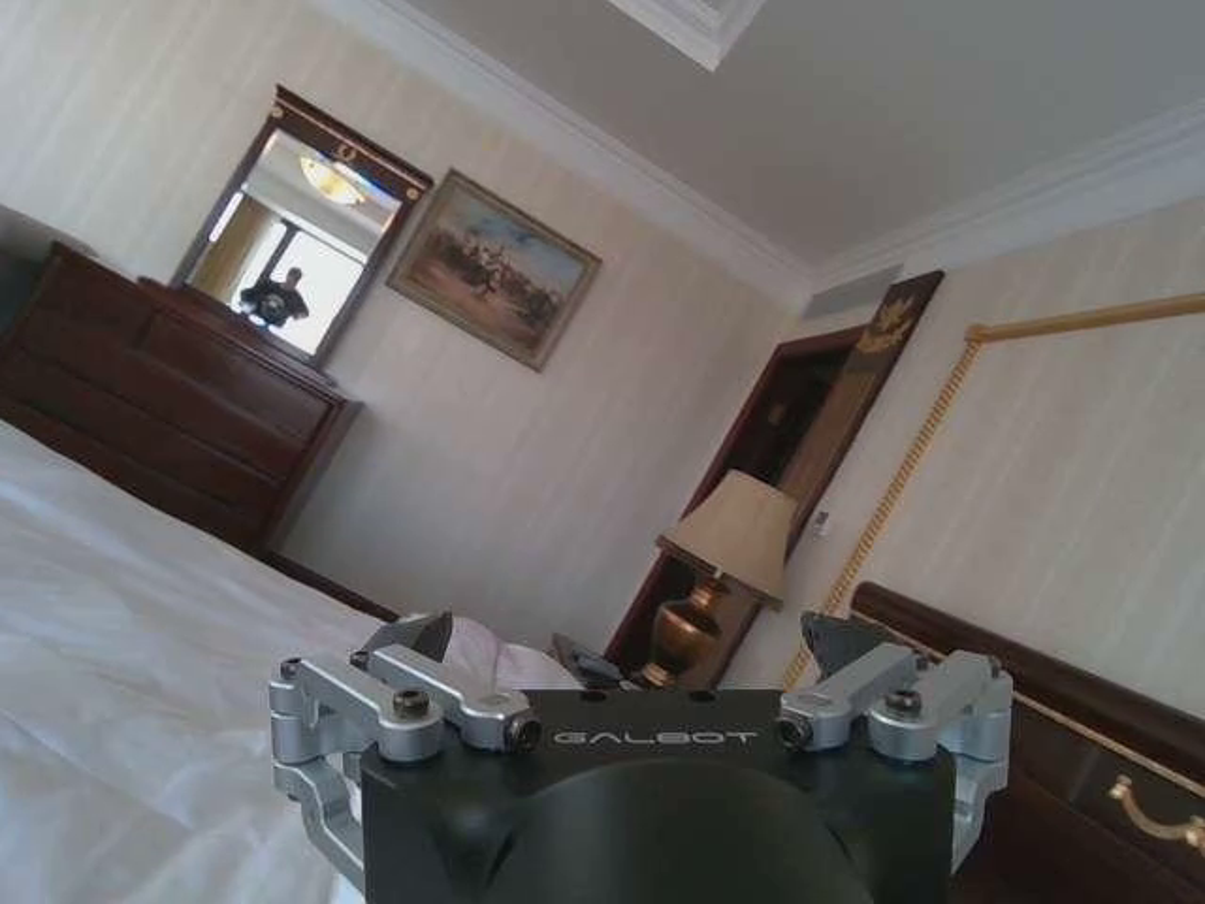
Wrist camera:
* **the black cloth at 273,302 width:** 24cm
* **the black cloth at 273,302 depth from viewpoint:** 318cm
